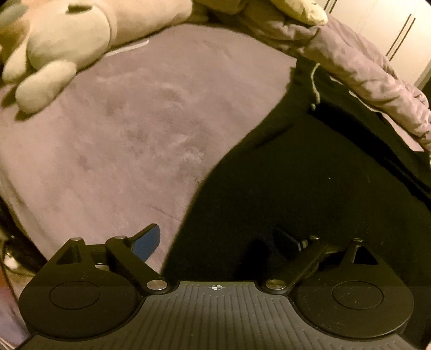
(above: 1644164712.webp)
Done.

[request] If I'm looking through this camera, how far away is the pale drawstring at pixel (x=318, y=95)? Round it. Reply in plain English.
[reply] The depth is 30 cm.
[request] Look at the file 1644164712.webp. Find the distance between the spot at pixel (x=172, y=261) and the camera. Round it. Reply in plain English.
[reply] 15 cm from the camera.
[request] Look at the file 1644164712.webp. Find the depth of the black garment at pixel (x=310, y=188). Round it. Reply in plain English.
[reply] Maybe 20 cm.
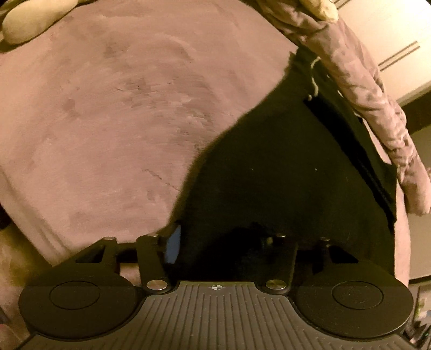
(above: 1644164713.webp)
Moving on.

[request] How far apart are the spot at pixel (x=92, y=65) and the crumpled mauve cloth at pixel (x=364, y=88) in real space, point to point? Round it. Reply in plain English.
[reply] roughly 78 cm
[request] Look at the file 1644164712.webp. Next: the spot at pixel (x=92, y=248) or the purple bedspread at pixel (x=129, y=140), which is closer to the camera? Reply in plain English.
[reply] The closer one is the spot at pixel (x=92, y=248).
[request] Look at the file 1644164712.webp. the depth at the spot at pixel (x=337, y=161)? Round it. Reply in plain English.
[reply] Looks like 24 cm.
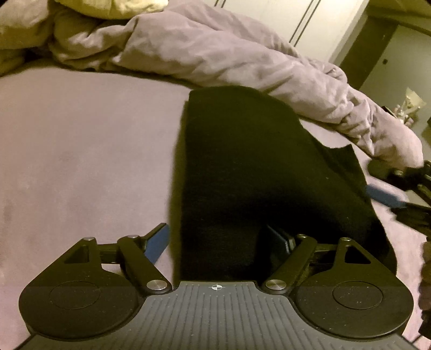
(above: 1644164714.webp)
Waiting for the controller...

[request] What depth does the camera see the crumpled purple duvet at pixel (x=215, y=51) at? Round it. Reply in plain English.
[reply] Somewhere near 38 cm.
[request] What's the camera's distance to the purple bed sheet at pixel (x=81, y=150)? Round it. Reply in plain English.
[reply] It's about 20 cm away.
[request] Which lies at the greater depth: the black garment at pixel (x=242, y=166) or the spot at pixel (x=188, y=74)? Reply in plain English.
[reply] That's the spot at pixel (x=188, y=74).
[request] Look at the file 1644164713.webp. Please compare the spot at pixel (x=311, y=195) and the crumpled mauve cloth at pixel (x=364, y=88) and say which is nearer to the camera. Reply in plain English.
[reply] Closer: the spot at pixel (x=311, y=195)
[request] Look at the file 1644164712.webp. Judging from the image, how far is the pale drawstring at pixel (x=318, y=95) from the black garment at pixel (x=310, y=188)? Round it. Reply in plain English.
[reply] roughly 20 cm
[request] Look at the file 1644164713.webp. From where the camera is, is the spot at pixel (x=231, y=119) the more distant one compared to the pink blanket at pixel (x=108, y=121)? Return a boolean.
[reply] True
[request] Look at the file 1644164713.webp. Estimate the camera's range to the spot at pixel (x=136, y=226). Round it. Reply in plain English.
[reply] The spot at pixel (x=136, y=226) sits about 14 cm away.
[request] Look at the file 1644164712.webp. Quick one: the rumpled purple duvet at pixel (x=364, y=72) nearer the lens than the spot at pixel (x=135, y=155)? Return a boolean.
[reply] False
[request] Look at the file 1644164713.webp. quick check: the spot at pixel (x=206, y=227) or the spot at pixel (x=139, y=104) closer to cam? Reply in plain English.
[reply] The spot at pixel (x=206, y=227), it seems.
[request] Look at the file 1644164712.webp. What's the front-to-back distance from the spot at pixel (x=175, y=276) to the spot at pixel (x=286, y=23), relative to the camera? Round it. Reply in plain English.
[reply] 32 cm more distance.
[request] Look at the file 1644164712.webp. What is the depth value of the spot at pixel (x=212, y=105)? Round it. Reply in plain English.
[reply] Maybe 26 cm.
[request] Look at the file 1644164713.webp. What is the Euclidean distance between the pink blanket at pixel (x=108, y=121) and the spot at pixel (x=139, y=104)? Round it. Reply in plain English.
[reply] It's about 4 cm.
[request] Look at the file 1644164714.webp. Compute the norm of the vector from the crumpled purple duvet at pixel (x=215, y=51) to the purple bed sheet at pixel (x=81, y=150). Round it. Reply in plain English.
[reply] Around 34 cm, point to point.
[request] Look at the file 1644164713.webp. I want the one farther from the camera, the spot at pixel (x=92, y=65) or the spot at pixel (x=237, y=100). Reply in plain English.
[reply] the spot at pixel (x=237, y=100)
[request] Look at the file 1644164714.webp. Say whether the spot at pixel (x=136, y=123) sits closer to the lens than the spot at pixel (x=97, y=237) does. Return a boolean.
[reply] False
